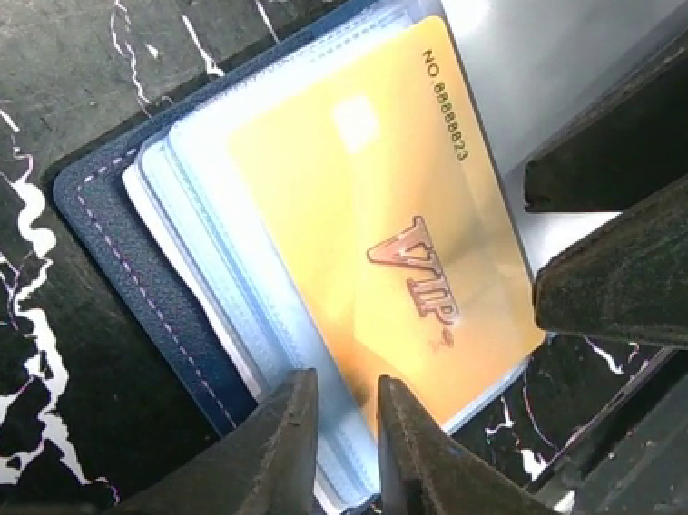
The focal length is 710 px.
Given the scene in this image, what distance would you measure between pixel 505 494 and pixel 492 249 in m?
0.092

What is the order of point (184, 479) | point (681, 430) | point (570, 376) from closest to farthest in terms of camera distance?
1. point (184, 479)
2. point (570, 376)
3. point (681, 430)

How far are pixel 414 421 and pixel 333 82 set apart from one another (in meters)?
0.068

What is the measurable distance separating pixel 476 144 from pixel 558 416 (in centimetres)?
9.6

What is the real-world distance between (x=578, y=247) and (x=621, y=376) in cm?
11.5

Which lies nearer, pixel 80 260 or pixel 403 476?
pixel 403 476

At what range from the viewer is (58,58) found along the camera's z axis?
0.125 m

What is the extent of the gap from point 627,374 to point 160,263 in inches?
6.23

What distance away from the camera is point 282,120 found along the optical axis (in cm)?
13.6

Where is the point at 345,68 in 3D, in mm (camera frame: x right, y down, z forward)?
(0, -37, 141)

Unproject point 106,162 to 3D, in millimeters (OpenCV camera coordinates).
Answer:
(-43, -17, 130)

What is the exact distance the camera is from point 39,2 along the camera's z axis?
0.122m

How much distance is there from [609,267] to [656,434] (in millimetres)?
155

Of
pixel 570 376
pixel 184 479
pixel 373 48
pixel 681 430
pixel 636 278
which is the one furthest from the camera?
pixel 681 430

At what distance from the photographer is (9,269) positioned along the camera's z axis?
0.126 m

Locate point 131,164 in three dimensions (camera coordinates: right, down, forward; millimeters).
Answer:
(-38, -17, 129)

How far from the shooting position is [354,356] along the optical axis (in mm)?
153

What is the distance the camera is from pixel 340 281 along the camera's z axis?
0.148 metres

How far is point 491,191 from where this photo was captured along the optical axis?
16.5cm

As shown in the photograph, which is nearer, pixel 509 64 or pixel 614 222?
pixel 614 222

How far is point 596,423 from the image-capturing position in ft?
0.749

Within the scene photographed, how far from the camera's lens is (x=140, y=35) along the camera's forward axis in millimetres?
131

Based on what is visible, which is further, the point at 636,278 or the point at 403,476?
the point at 636,278
